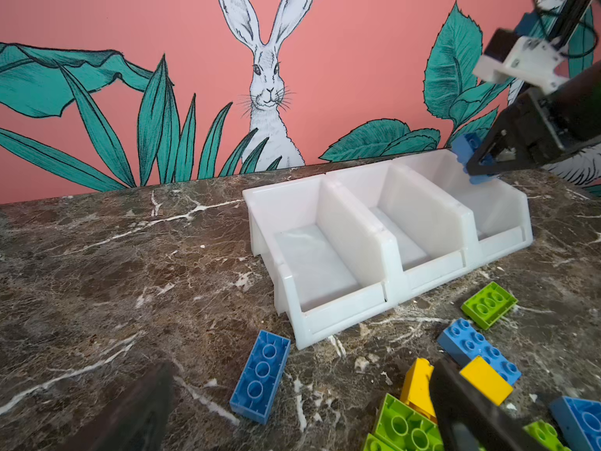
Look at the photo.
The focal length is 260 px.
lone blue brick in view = yes
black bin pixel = can't see any black bin
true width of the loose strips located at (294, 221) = not in this picture
